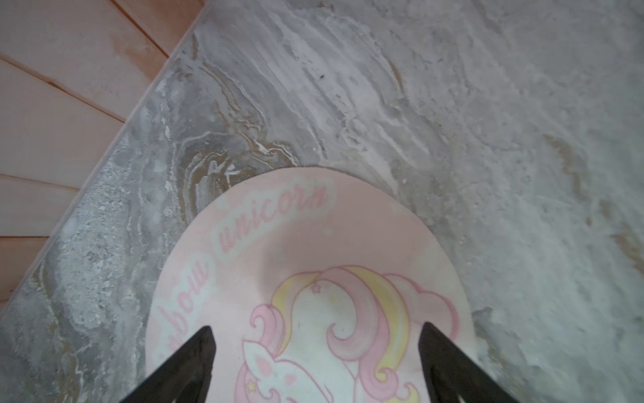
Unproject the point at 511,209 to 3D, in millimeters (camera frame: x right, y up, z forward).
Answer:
(99, -2, 115)

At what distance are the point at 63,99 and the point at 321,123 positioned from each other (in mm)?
158

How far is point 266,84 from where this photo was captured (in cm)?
13.8

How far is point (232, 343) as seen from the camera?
125 mm

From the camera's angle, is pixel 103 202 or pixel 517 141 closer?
pixel 517 141

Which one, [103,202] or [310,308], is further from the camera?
[103,202]

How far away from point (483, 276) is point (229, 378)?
144 mm

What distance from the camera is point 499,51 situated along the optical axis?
0.405 ft

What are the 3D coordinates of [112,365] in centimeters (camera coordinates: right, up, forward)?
(-12.2, -8.9, 13.4)

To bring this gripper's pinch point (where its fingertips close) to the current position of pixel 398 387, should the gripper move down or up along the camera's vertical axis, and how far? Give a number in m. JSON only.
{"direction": "down", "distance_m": 0.035}

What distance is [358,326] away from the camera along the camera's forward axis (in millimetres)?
118

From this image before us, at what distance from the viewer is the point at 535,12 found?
123 millimetres

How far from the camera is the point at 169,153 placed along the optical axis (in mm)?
143

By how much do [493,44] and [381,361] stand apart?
0.558 ft

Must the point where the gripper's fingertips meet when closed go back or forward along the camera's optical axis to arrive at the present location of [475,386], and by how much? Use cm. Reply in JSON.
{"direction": "back", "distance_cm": 3.3}

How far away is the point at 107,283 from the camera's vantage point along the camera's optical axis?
13.9 centimetres

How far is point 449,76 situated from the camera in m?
0.125

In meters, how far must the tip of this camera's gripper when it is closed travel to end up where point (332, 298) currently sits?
0.027

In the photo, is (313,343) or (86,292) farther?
(86,292)

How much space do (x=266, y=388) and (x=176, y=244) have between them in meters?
0.091

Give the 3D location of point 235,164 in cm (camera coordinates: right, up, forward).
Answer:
(-4.9, 2.3, 13.6)

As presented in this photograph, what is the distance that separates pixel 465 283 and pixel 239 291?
4.71 inches

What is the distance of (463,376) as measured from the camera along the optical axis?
66 mm

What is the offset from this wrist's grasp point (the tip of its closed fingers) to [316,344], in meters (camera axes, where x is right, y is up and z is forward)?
(0.000, -0.018, 0.024)
